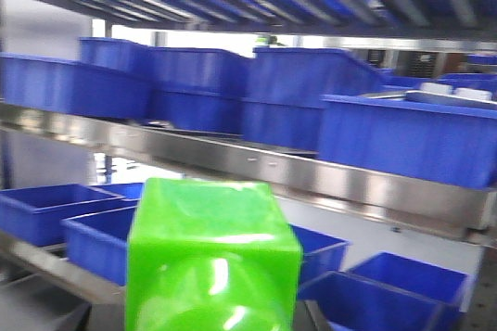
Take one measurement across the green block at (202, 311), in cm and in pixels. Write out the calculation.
Actual span ≈ 3.4 cm
Endpoints: (125, 311), (294, 311)
Span in pixels = 294 - 125 = 169 px
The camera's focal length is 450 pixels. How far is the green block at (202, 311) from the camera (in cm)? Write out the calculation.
Distance from the camera = focal length · actual span / span in pixels = 450 · 3.4 / 169 = 9.1 cm
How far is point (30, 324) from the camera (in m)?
1.917
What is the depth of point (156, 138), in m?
1.316
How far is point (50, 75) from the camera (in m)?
1.561
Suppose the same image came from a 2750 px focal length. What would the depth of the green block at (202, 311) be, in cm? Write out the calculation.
Distance from the camera = focal length · actual span / span in pixels = 2750 · 3.4 / 169 = 55.3 cm
